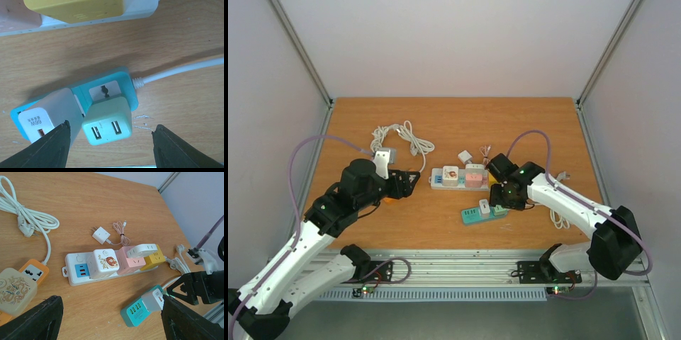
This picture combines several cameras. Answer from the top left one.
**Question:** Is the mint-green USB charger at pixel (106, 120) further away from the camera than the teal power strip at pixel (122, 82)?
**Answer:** No.

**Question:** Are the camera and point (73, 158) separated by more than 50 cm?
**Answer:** No.

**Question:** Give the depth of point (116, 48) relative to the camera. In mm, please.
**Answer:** 168 mm.

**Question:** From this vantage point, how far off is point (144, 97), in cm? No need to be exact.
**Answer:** 18 cm.

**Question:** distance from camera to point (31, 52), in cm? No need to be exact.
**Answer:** 18 cm.

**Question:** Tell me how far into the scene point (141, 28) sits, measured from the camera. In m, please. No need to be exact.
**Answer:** 0.16 m.

